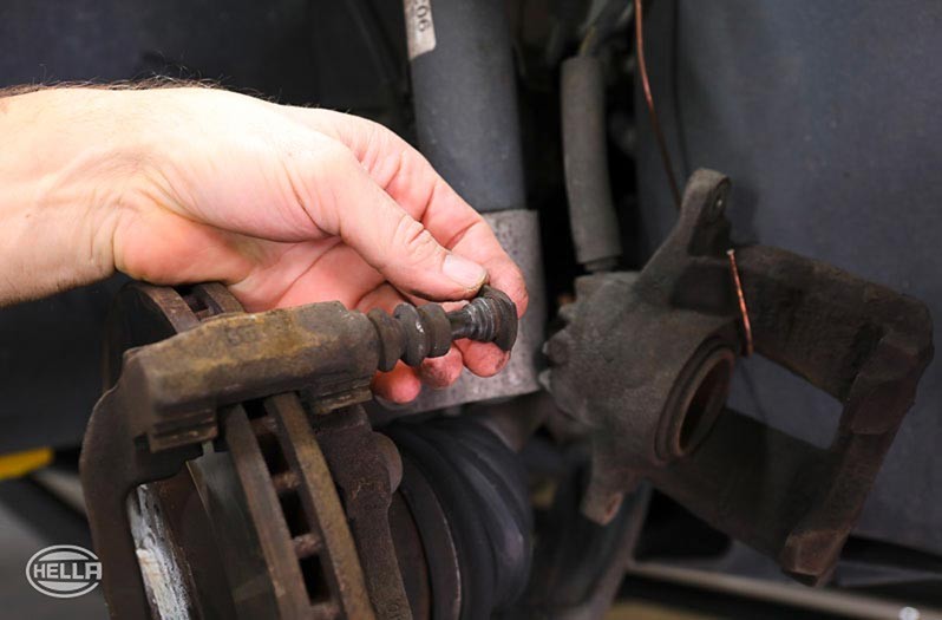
Which of the rusted bolt at column 443, row 327 and the spot at pixel column 928, row 451 is the camera farther from?
1) the spot at pixel column 928, row 451
2) the rusted bolt at column 443, row 327
=> 1)
the camera and the spot at pixel column 307, row 204 more than 20 cm apart?
1) No
2) Yes
=> 2)
what depth is the copper colored wire at column 741, row 301 at
1) 33.8 cm
2) 99.5 cm
3) 69.4 cm
4) 48.4 cm
=> 4)
Say the depth of the spot at pixel column 237, row 423.
1) 35.0 cm
2) 52.5 cm
=> 1)
How far into the scene is the spot at pixel column 732, row 459, counting from the camera?
1) 103.2 cm
2) 49.9 cm
=> 2)
